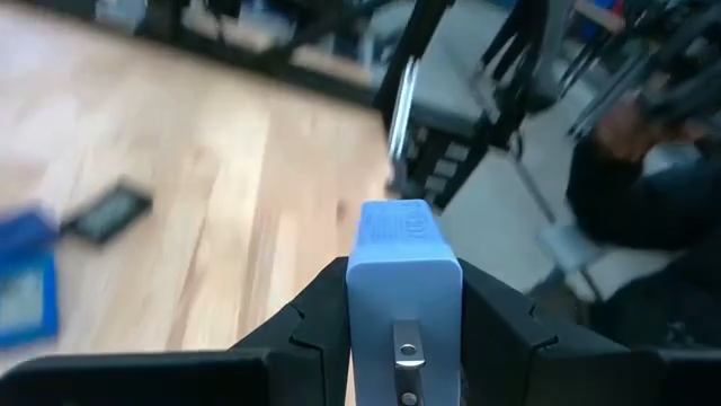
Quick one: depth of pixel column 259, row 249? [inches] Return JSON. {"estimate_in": 14.3}
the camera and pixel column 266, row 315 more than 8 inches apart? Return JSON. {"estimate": true}
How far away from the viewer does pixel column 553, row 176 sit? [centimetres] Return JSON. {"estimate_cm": 305.0}
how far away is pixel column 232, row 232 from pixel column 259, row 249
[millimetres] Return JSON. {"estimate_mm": 32}
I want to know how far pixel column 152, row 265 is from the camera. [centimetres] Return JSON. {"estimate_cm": 30.9}
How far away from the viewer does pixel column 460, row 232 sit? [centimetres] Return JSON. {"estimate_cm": 201.6}
